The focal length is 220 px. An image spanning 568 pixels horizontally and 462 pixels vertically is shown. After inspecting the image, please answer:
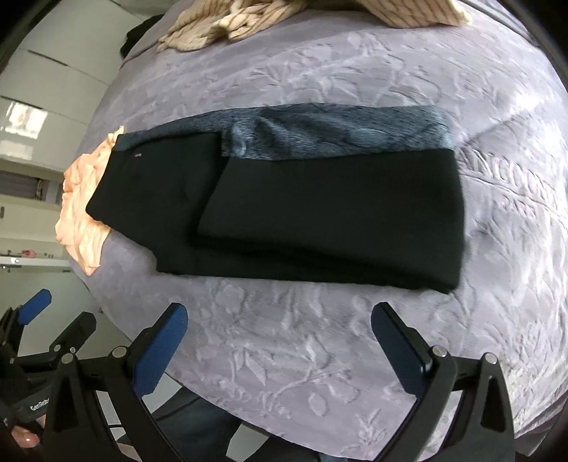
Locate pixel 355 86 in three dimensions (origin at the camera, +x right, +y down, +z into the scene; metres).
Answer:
(0.082, -0.167, 0.182)

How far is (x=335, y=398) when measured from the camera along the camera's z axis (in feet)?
0.540

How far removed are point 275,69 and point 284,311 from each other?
11.50 inches

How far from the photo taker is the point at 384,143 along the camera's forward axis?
14.8 cm

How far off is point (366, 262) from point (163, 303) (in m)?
0.251

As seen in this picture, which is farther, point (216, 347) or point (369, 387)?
point (216, 347)

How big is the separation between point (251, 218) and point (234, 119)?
0.451ft

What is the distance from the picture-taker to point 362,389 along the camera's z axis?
0.506ft

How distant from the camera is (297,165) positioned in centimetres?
18.0

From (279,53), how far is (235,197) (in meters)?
0.233

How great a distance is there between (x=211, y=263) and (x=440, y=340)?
22.4 centimetres

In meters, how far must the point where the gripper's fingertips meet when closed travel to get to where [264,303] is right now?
0.074

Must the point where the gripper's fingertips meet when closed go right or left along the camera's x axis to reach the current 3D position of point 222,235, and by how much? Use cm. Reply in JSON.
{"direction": "left", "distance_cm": 5.0}

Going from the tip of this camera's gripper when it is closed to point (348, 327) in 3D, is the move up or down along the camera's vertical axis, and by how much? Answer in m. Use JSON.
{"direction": "down", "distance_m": 0.033}

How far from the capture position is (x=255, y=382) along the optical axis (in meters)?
0.197

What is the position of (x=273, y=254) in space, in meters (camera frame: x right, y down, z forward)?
(-0.005, 0.011, 0.182)

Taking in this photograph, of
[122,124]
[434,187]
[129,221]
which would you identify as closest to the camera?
[434,187]

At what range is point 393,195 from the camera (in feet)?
0.457

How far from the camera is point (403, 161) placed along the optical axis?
141 millimetres

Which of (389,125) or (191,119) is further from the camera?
(191,119)

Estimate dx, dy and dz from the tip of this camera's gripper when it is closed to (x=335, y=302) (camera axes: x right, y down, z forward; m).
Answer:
(0.044, 0.013, 0.040)

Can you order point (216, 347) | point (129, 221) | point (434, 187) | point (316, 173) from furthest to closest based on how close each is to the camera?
point (129, 221) → point (216, 347) → point (316, 173) → point (434, 187)

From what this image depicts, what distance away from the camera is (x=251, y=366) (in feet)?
0.659

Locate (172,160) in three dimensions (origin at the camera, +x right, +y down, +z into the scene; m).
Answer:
(-0.147, -0.112, 0.260)

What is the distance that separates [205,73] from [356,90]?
26.0 centimetres

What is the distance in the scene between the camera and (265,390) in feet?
0.633
